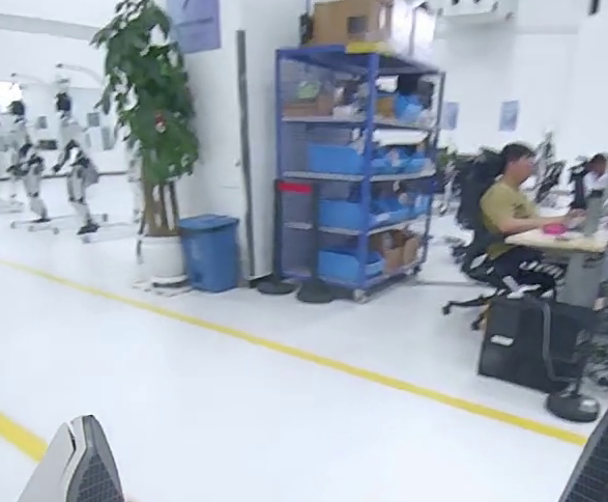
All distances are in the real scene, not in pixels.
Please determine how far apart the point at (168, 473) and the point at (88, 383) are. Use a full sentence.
The actual distance between the point at (168, 473) and the point at (88, 383) is close to 82 cm.
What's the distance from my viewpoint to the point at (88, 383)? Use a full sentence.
The range from the camera to the point at (88, 383) is 235 cm.
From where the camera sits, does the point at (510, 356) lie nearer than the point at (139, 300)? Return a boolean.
true
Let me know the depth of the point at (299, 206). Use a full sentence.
The distance between the lens and the point at (299, 206) is 380 cm.
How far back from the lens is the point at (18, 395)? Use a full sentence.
The point at (18, 395) appears at a camera distance of 218 cm.
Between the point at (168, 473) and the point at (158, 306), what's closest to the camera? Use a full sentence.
Measured from the camera, the closer of the point at (168, 473) and the point at (158, 306) is the point at (168, 473).
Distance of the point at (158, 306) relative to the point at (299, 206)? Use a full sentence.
The real-world distance between the point at (299, 206) and the point at (158, 306) is approximately 121 cm.
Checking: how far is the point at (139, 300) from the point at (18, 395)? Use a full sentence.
The Euclidean distance from the point at (139, 300) to the point at (18, 395) measures 132 cm.
